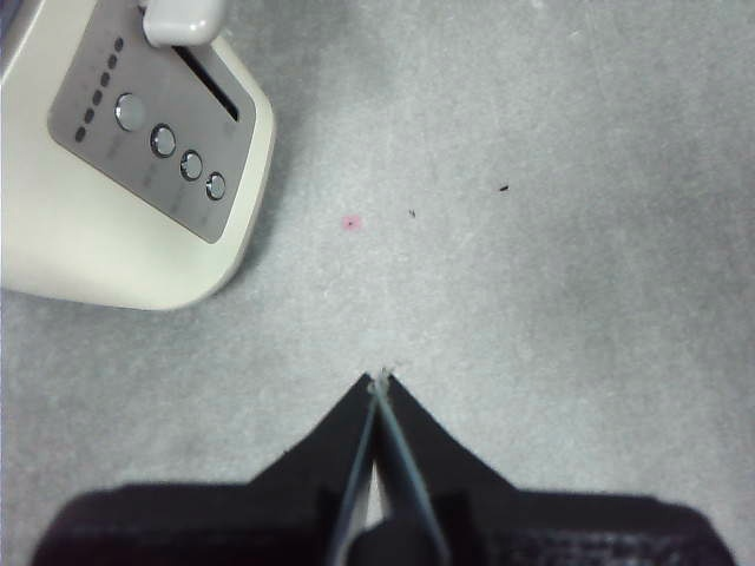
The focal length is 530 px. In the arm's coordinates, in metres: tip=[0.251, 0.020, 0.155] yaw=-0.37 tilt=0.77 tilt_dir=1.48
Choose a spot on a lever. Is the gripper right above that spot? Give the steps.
Lever: at (183, 18)
Going straight down, the gripper lands at: (456, 431)
Offset right in the picture ≈ -0.080 m
Offset up in the picture ≈ 0.139 m
Picture right, in the arm's axes = (cos(yaw), sin(yaw)) = (cos(-0.37), sin(-0.37)) = (0.932, -0.362)
Picture up, in the arm's axes = (-sin(yaw), cos(yaw)) = (0.362, 0.932)
Move = offset right × picture right + offset up × picture up = -0.080 × (0.932, -0.362) + 0.139 × (0.362, 0.932) = (-0.024, 0.159) m
Goal = tip + move = (0.251, 0.020) + (-0.024, 0.159) = (0.227, 0.179) m
Length of the move = √((-0.024)² + 0.159²) = 0.161 m
Lined up (within 0.02 m)? 0.161 ≥ 0.02, so no
